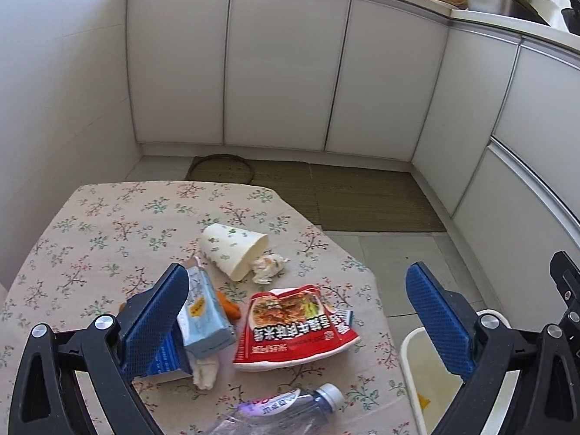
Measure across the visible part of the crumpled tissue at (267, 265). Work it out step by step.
Real size ≈ 5.3 cm
Edge pixels: (252, 280), (280, 255)
Size in pixels = √((280 - 252)² + (280 - 255)²) = 38 px
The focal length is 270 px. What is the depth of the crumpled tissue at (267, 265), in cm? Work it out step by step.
Distance = focal length × real size / size in pixels = 270 × 5.3 / 38 = 37.7 cm
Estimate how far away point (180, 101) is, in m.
0.89
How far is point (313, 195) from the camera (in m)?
0.96
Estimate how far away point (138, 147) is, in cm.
99.5
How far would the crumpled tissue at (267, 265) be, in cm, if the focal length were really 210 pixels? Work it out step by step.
Distance = focal length × real size / size in pixels = 210 × 5.3 / 38 = 29.3 cm
